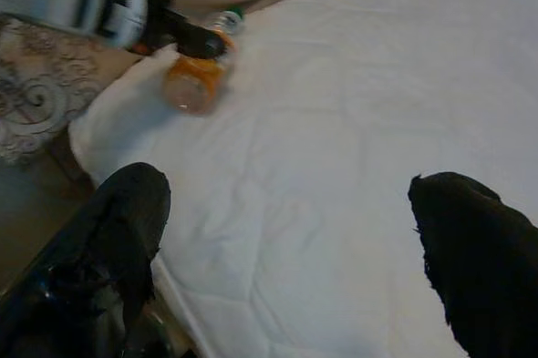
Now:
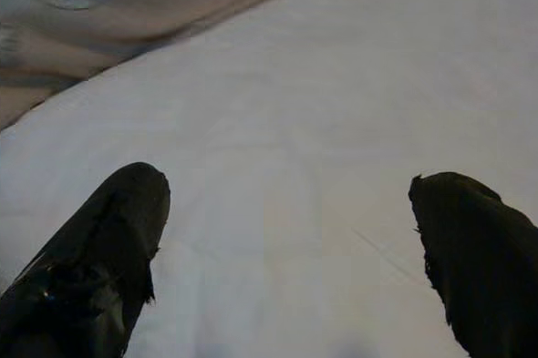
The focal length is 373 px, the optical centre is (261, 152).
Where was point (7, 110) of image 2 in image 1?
[118, 64]
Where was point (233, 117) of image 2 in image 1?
[298, 85]
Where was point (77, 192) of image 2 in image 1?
[173, 135]
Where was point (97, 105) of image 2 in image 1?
hidden
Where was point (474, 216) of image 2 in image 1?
on the gripper
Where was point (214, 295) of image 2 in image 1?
[274, 221]
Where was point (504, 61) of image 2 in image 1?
out of view
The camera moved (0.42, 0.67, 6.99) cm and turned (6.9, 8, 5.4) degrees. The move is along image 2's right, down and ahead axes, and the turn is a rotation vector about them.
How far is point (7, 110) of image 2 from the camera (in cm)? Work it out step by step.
In image 1: (118, 64)
Lens distortion: small
With the camera's turn undone = (118, 64) rotated by (-6.9, -8, -5.4) degrees = (52, 123)
Disparity in x = 52 - 7 = 45 px
Pixels from centre = 52 - 261 = -209 px
Depth = (focal length · move right - pixels from centre · move ahead) / disparity = (373 · 0.42 - (-209) · 6.99) / 45 = (156.66 - (-1460.91)) / 45 = 1617.57 / 45 = 35.9 cm
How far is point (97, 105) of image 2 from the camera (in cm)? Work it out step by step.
In image 1: hidden, so can't triangulate
Depth ≈ 36.8 cm
